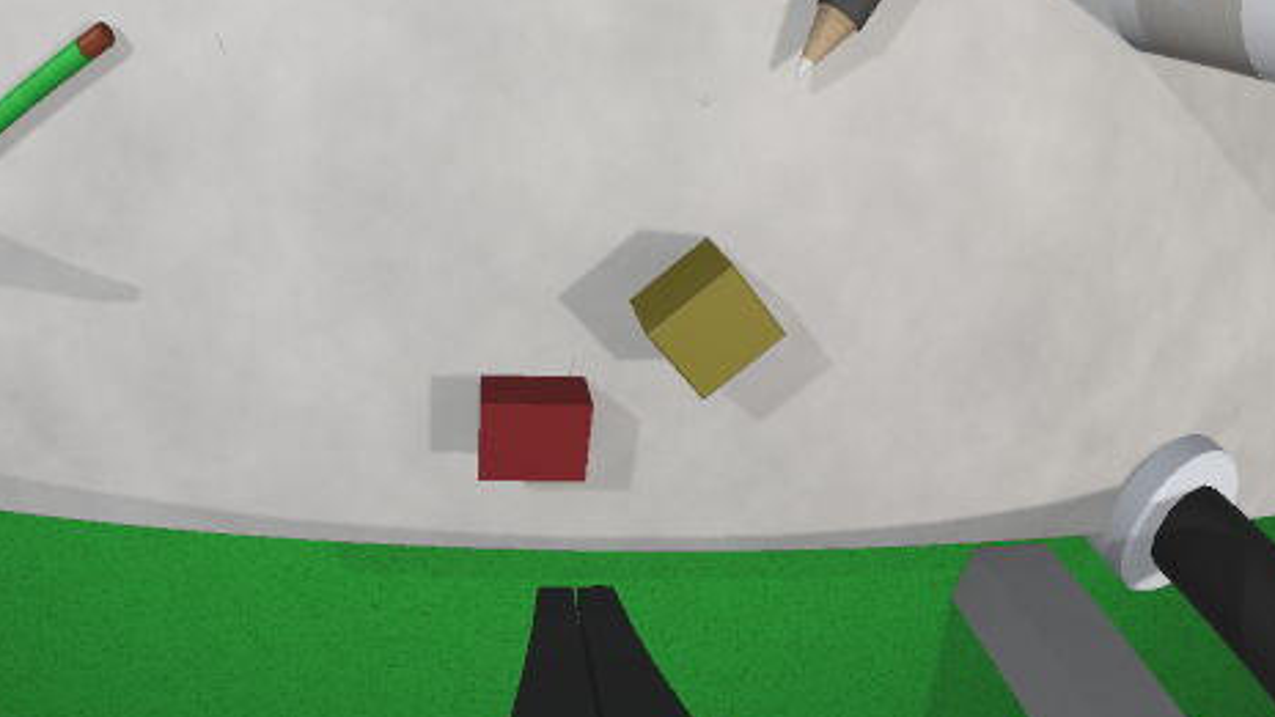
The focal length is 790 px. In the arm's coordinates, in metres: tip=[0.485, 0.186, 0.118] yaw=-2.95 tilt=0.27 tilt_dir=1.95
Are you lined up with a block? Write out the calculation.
Block: at (534, 427)
Going straight down, the gripper lands at: (525, 296)
Error right in the picture ≈ 0.002 m
Error up in the picture ≈ -0.037 m
Picture right, in the arm's axes = (cos(yaw), sin(yaw)) = (cos(-2.95), sin(-2.95)) = (-0.982, -0.190)
Picture up, in the arm's axes = (-sin(yaw), cos(yaw)) = (0.190, -0.982)
Move = error right × picture right + error up × picture up = 0.002 × (-0.982, -0.190) + (-0.037) × (0.190, -0.982) = (-0.009, 0.036) m
Goal = tip + move = (0.485, 0.186) + (-0.009, 0.036) = (0.476, 0.222) m
Distance to move = √((-0.009)² + 0.036²) = 0.037 m
Lined up (within 0.02 m)? 0.037 ≥ 0.02, so no
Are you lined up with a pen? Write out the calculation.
Pen: at (23, 100)
Going straight down, the gripper lands at: (525, 296)
Error right in the picture ≈ -0.160 m
Error up in the picture ≈ 0.075 m
Picture right, in the arm's axes = (cos(yaw), sin(yaw)) = (cos(-2.95), sin(-2.95)) = (-0.982, -0.190)
Picture up, in the arm's axes = (-sin(yaw), cos(yaw)) = (0.190, -0.982)
Move = error right × picture right + error up × picture up = -0.160 × (-0.982, -0.190) + 0.075 × (0.190, -0.982) = (0.171, -0.043) m
Goal = tip + move = (0.485, 0.186) + (0.171, -0.043) = (0.656, 0.143) m
Distance to move = √(0.171² + (-0.043)²) = 0.176 m
Lined up (within 0.02 m)? 0.176 ≥ 0.02, so no
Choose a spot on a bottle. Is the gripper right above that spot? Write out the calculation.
Bottle: at (1257, 15)
Going straight down, the gripper lands at: (525, 296)
Error right in the picture ≈ 0.213 m
Error up in the picture ≈ 0.125 m
Picture right, in the arm's axes = (cos(yaw), sin(yaw)) = (cos(-2.95), sin(-2.95)) = (-0.982, -0.190)
Picture up, in the arm's axes = (-sin(yaw), cos(yaw)) = (0.190, -0.982)
Move = error right × picture right + error up × picture up = 0.213 × (-0.982, -0.190) + 0.125 × (0.190, -0.982) = (-0.185, -0.163) m
Goal = tip + move = (0.485, 0.186) + (-0.185, -0.163) = (0.300, 0.023) m
Distance to move = √((-0.185)² + (-0.163)²) = 0.247 m
Lined up (within 0.02 m)? 0.247 ≥ 0.02, so no
